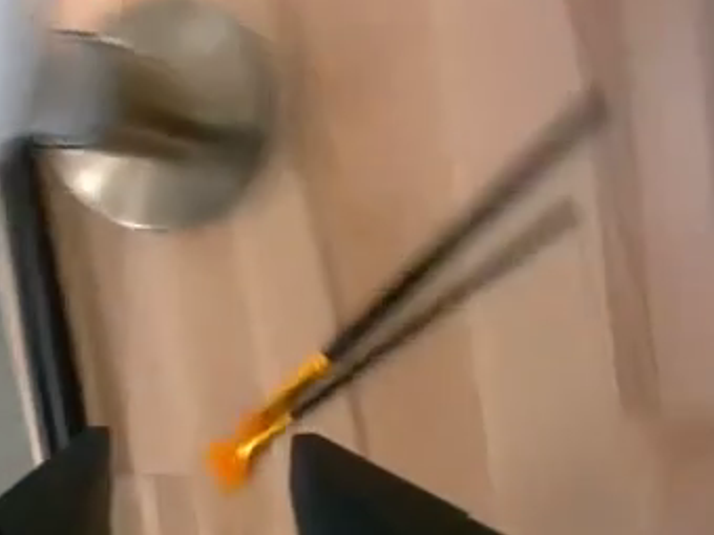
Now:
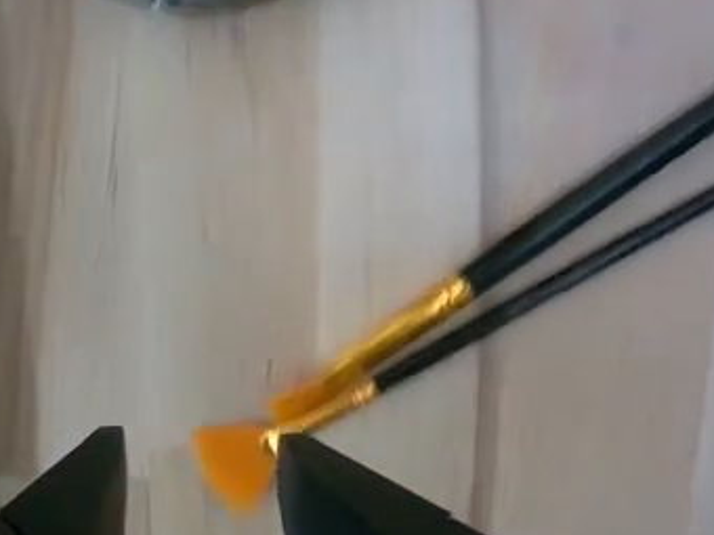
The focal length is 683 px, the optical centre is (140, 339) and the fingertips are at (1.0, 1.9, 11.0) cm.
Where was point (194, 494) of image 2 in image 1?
[211, 485]
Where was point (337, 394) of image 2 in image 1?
[273, 422]
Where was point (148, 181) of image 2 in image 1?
[167, 317]
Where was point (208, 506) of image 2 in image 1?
[221, 492]
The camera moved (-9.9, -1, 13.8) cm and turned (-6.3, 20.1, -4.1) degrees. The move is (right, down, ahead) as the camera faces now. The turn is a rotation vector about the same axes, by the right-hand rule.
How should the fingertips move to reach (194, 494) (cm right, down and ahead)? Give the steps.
Match in image 1: (211, 485)
Lens distortion: small
With the camera's turn undone = (211, 485) rotated by (6.3, -20.1, 4.1) degrees = (-40, 406)
Disparity in x = -40 - 194 = -234 px
Pixels from centre = -40 - 140 = -180 px
Depth = (focal length * move right - pixels from centre * move ahead) / disparity = (683 * (-9.9) - (-180) * 13.8) / (-234) = (-6761.7 - (-2484)) / (-234) = -4277.7 / (-234) = 18.3 cm
Right of the camera = (x - centre x) * depth / focal length = (194 - 140) * 18.3 / 683 = 1.4 cm
Down from the camera = (y - centre y) * depth / focal length = (494 - 339) * 18.3 / 683 = 4.2 cm
Offset = (right, down, depth) - fingertips = (1.4, 4.2, 18.3) - (1.0, 1.9, 11.0) = (0.4, 2.3, 7.3) cm
Between the fingers? no
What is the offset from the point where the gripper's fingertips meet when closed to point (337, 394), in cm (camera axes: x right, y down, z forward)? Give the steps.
Match in image 1: (273, 422)
Lens distortion: small
With the camera's turn undone = (273, 422) rotated by (6.3, -20.1, 4.1) degrees = (27, 346)
Disparity in x = 27 - 337 = -310 px
Pixels from centre = 27 - 140 = -113 px
Depth = (focal length * move right - pixels from centre * move ahead) / disparity = (683 * (-9.9) - (-113) * 13.8) / (-310) = (-6761.7 - (-1559.4)) / (-310) = -5202.3 / (-310) = 16.8 cm
Right of the camera = (x - centre x) * depth / focal length = (337 - 140) * 16.8 / 683 = 4.8 cm
Down from the camera = (y - centre y) * depth / focal length = (394 - 339) * 16.8 / 683 = 1.4 cm
Offset = (right, down, depth) - fingertips = (4.8, 1.4, 16.8) - (1.0, 1.9, 11.0) = (3.8, -0.5, 5.8) cm
Between the fingers? no
